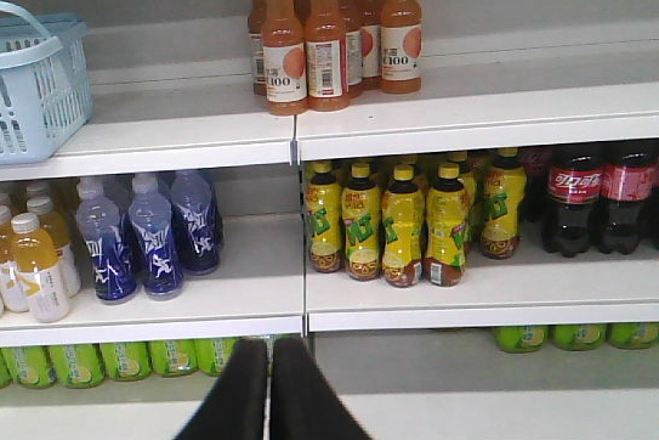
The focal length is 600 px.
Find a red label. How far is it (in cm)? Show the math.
Position in the image: (577, 187)
Endpoints: (573, 203), (575, 170)
Apparent size = √((575 − 573)² + (203 − 170)²) = 33 px
Actual size ≈ 5.5 cm
Depth = focal length × actual size / apparent size = 600 × 5.5 / 33 = 100.0 cm
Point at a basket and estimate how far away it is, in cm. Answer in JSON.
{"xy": [1, 88], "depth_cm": 78.1}
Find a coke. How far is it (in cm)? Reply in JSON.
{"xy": [577, 163], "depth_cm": 97.5}
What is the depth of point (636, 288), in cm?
95.3
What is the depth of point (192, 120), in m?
0.959
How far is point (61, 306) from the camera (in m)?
1.018
